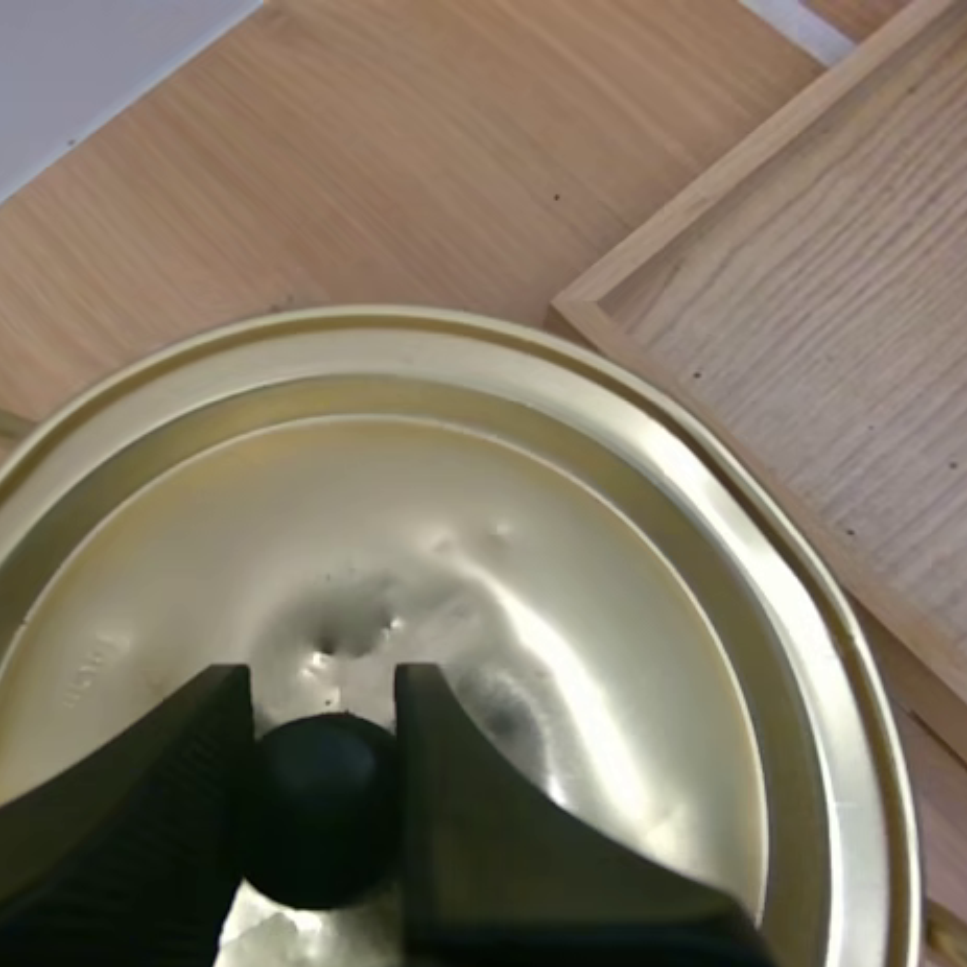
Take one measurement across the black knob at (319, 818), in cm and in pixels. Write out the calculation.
Physical size ≈ 2.5 cm
Opposite edges: (319, 717), (319, 907)
Apparent size = 907 − 717 = 190 px
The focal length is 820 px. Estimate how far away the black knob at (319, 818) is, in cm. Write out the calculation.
Depth = focal length × physical size ÷ apparent size = 820 × 2.5 ÷ 190 = 10.8 cm
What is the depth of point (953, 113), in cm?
22.4
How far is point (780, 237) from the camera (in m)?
0.219
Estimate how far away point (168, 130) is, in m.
0.251
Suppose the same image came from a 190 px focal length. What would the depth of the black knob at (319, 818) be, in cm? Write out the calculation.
Depth = focal length × physical size ÷ apparent size = 190 × 2.5 ÷ 190 = 2.5 cm
